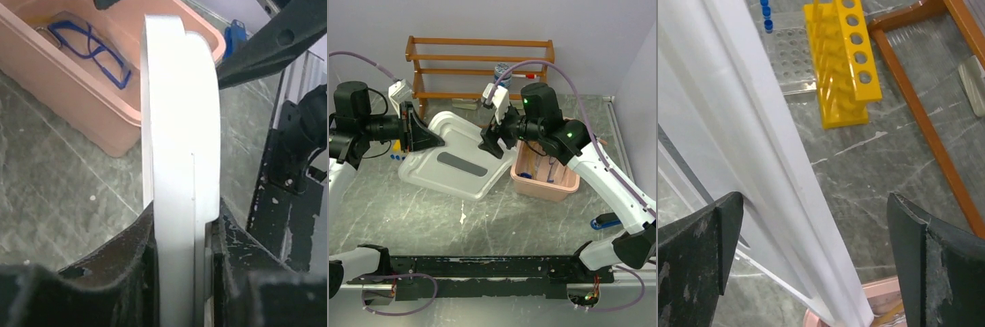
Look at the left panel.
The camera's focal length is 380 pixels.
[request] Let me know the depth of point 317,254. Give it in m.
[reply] 0.593 m
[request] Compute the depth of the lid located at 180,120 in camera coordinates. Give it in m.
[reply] 0.100 m
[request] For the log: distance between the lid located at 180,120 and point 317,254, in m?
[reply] 0.572 m
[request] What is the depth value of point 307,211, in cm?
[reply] 62.6 cm
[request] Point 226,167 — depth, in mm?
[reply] 613 mm
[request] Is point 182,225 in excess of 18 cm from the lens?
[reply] no
